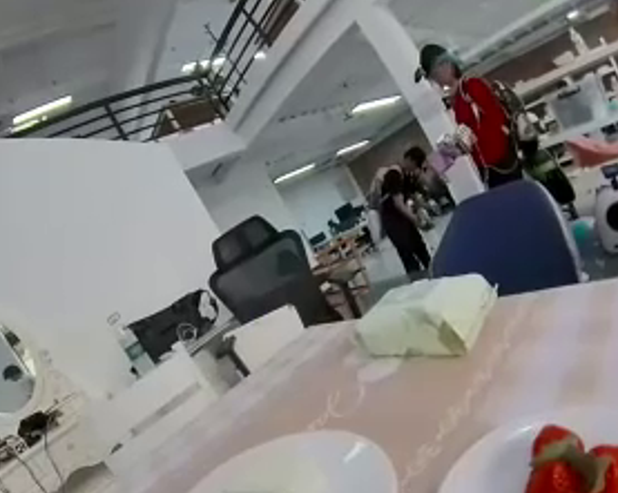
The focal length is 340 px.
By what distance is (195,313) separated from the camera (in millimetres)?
1581

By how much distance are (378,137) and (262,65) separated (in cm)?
225.0

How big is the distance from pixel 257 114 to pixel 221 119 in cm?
71.4

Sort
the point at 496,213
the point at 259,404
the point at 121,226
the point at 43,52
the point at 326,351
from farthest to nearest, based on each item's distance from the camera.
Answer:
1. the point at 43,52
2. the point at 121,226
3. the point at 496,213
4. the point at 326,351
5. the point at 259,404

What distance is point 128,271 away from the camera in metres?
1.899

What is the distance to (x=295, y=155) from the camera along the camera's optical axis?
5.198 m

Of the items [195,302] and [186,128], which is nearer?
[195,302]

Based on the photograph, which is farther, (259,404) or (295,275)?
(295,275)

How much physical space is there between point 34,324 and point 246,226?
1325mm

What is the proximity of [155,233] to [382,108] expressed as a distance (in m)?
3.920

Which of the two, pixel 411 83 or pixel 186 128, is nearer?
pixel 411 83

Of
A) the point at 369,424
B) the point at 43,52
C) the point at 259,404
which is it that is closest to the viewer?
the point at 369,424

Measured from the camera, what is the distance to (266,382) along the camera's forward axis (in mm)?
550

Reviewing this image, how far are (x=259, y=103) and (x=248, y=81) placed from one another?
28.0 cm

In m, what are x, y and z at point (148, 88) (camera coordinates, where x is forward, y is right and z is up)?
(3.919, -1.917, 2.055)

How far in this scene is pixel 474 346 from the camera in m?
0.345

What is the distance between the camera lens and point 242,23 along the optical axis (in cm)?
384.3

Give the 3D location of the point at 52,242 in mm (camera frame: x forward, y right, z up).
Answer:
(1702, -1503, 95)

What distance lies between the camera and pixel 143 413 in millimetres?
712

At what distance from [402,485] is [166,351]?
4.945 feet

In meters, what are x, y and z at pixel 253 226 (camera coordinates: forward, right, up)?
(1.624, -0.264, 0.100)

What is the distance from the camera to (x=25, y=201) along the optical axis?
5.492ft

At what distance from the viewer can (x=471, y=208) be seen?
3.000 ft
